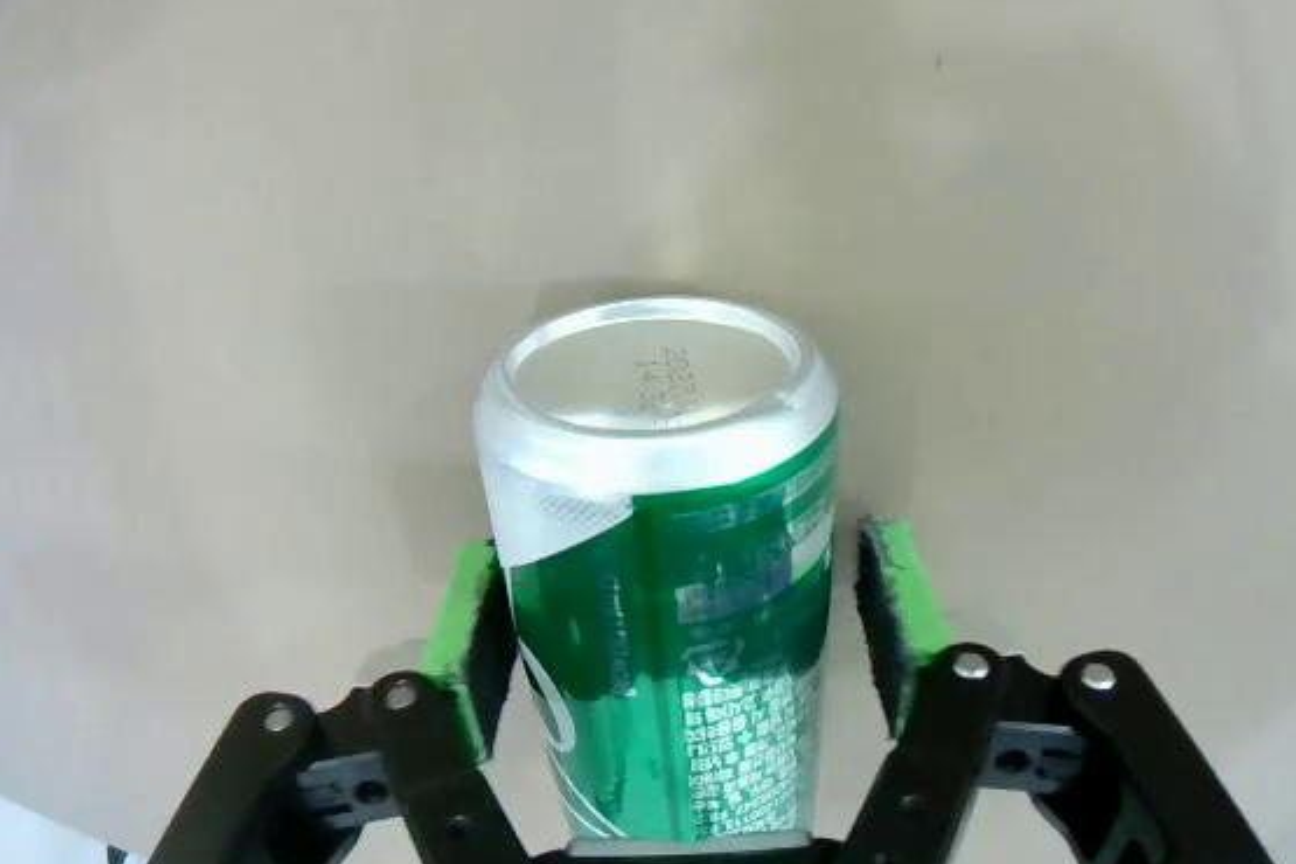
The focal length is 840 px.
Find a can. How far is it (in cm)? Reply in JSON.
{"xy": [657, 433], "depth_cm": 10.3}
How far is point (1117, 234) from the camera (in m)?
0.137
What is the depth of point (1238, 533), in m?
0.162
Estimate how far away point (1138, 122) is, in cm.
12.8
